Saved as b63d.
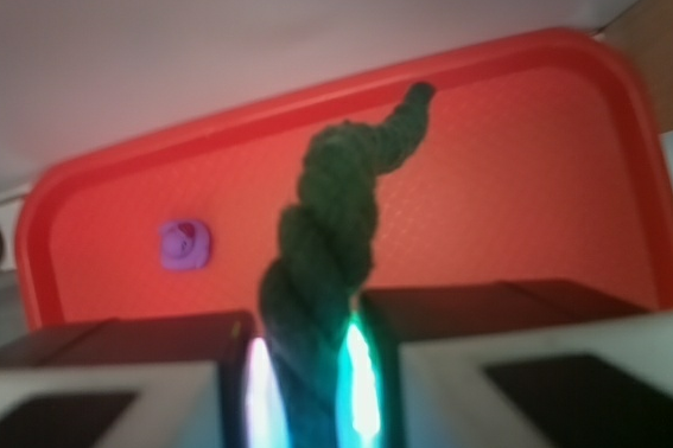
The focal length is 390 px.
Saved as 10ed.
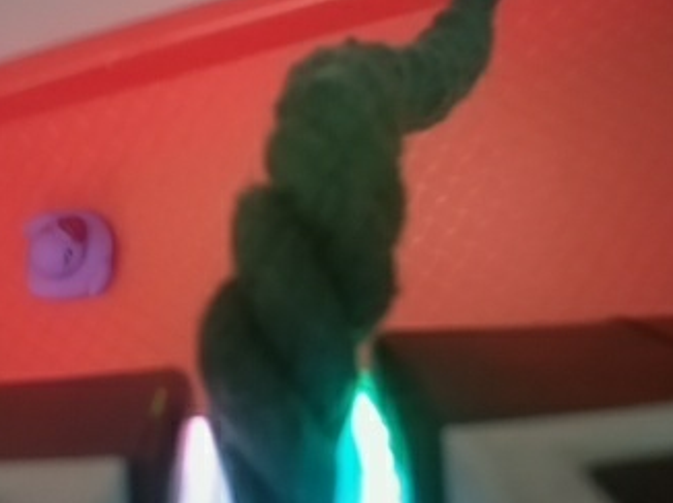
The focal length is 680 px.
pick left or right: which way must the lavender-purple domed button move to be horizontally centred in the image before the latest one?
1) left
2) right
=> 2
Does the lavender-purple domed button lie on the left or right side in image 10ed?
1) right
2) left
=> 2
